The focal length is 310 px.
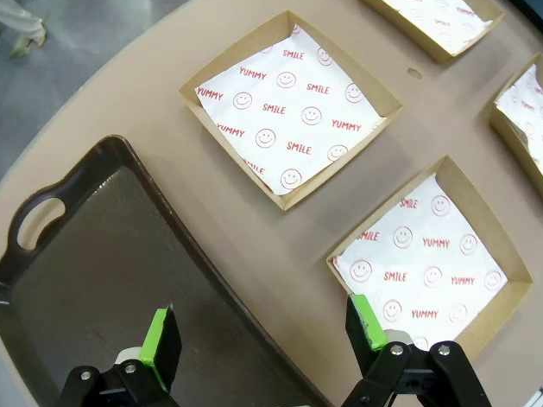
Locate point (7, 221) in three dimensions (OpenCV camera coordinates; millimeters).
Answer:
(-328, 21, 290)

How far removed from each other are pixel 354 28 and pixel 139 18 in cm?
123.0

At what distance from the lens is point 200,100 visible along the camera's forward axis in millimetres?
276

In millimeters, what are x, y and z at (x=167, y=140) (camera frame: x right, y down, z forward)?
(-99, -60, 282)

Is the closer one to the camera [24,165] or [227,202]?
[227,202]

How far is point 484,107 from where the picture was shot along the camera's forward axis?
259mm

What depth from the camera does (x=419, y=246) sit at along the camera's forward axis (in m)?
0.245

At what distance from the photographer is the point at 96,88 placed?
30.3 cm

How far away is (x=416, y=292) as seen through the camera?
9.41 inches

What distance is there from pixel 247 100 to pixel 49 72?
1.437 metres

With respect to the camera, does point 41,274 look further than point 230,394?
Yes

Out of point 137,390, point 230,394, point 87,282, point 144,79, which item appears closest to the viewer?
point 137,390

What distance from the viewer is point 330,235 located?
0.834ft

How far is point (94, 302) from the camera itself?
261 mm

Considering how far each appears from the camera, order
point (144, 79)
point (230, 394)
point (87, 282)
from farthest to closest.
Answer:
point (144, 79), point (87, 282), point (230, 394)

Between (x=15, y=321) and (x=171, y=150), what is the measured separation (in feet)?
0.945

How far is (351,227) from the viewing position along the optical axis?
25.4cm

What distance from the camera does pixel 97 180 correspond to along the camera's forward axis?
10.88 inches

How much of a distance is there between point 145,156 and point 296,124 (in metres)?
0.145

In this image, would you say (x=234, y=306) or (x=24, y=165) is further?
(x=24, y=165)

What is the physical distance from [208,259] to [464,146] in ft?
0.832

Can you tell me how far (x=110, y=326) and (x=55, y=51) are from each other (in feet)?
5.038

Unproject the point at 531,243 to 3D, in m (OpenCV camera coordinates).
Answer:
(0.258, 0.038, 0.233)
